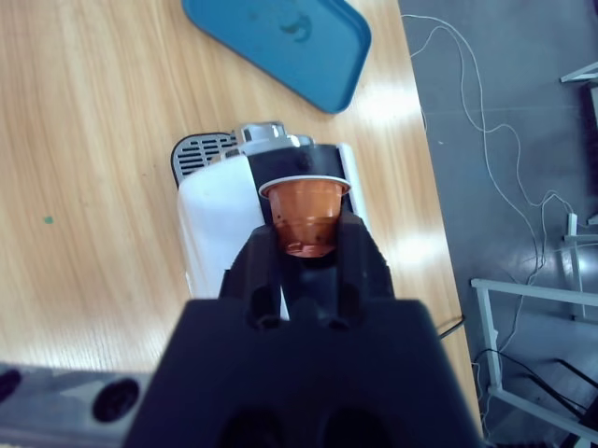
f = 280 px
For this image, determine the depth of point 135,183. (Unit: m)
I'd estimate 0.286 m.

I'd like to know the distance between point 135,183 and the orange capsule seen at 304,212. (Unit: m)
0.257 m

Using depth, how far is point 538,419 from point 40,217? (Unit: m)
~3.015 m

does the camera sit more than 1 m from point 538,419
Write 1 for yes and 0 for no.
1

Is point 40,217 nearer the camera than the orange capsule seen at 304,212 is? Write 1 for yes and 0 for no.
0

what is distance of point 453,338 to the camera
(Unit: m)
Looks like 0.487 m.

